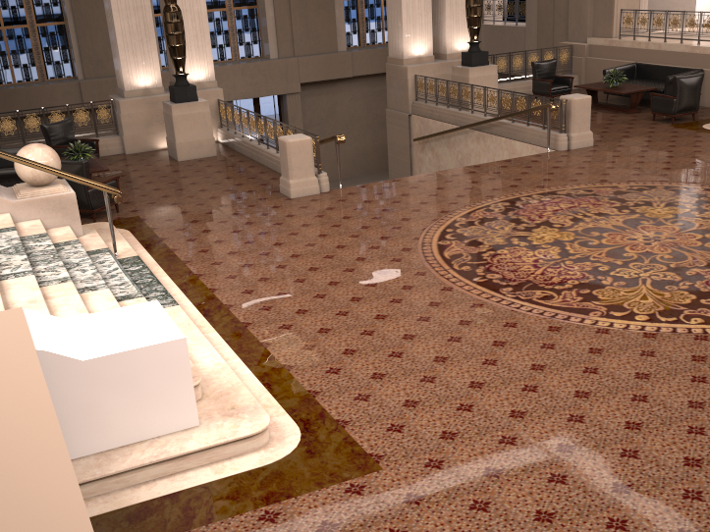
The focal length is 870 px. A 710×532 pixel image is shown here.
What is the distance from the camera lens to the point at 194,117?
1516 cm

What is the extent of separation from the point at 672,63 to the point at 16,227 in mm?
13562

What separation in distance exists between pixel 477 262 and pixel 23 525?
21.0ft

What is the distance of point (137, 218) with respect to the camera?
1179 centimetres

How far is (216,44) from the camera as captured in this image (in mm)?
23964

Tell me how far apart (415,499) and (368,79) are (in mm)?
21718

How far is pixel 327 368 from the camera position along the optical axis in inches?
275

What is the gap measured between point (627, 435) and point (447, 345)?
1.91m

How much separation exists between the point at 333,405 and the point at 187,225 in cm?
557

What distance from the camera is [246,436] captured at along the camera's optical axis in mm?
5745

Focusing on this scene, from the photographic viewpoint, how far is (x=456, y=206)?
11.3 m

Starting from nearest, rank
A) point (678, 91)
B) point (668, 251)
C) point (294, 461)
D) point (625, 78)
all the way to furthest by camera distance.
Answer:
1. point (294, 461)
2. point (668, 251)
3. point (678, 91)
4. point (625, 78)

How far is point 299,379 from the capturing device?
6.82 m

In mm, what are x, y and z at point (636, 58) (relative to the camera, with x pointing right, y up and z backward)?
(5984, 4392, -18656)

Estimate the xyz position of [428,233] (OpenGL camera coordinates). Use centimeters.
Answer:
(88, 39, -1034)

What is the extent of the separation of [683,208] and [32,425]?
8602 millimetres

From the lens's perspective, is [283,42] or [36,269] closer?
[36,269]

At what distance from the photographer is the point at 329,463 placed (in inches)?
221

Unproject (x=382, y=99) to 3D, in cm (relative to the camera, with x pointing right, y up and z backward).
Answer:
(82, 493, -2614)

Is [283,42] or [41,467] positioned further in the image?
[283,42]

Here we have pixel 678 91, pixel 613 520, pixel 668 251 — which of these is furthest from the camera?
pixel 678 91

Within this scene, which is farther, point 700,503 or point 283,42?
point 283,42

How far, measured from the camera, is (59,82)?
71.4ft
